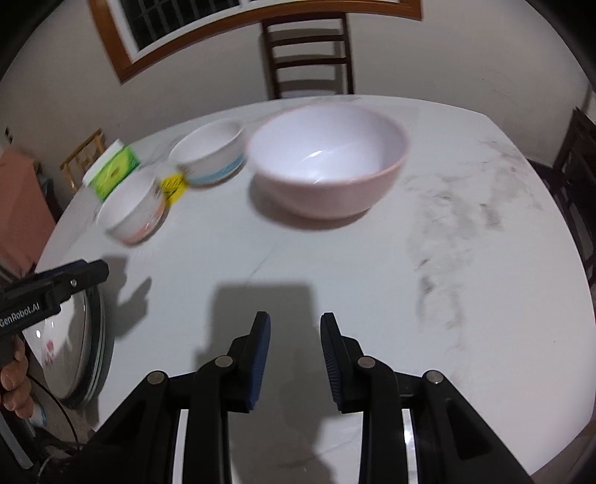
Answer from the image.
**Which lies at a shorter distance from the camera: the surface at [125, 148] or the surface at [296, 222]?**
The surface at [296, 222] is closer.

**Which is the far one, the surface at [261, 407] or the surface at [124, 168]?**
The surface at [124, 168] is farther.

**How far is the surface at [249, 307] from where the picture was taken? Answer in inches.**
I'd estimate 7.6 in.

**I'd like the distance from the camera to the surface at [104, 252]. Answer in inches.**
Maybe 11.0 in.

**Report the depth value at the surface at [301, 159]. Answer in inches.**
10.1 in from the camera.

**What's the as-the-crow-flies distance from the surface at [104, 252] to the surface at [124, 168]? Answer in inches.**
About 9.8 in.

